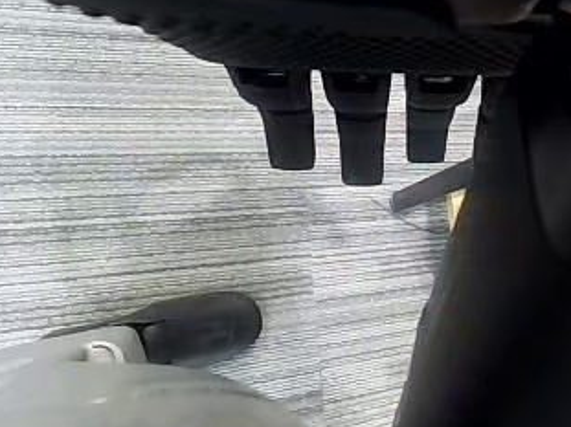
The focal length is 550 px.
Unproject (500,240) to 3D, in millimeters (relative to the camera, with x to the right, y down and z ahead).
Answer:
(21, 3, 52)

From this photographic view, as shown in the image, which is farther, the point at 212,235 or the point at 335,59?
the point at 212,235

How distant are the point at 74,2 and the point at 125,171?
507mm

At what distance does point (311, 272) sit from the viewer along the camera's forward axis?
0.573m

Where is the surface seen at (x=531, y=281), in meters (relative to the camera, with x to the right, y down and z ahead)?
(0.023, 0.007, 0.049)

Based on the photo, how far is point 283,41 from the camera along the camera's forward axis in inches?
2.97

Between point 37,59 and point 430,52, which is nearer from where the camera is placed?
point 430,52

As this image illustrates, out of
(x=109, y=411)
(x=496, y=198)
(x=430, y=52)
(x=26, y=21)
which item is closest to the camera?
(x=496, y=198)

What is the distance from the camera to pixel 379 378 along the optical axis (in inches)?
22.92

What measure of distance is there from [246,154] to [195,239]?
0.093 metres

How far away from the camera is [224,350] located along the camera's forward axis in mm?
535

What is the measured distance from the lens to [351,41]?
0.073 meters

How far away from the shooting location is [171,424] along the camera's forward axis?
11.5cm

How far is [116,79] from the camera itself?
0.562 meters

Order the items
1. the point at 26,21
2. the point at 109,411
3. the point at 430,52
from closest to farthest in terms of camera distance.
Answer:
the point at 430,52 < the point at 109,411 < the point at 26,21

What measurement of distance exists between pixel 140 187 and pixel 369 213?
8.59 inches

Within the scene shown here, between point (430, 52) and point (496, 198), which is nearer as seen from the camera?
point (496, 198)

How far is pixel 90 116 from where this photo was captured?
0.561 m

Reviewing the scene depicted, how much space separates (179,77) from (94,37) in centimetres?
7.9

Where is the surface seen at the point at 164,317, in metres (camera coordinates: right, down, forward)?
(-0.099, 0.089, 0.529)

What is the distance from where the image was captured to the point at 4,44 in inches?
22.03

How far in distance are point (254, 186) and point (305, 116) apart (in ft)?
1.358

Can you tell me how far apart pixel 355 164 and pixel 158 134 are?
0.414 metres
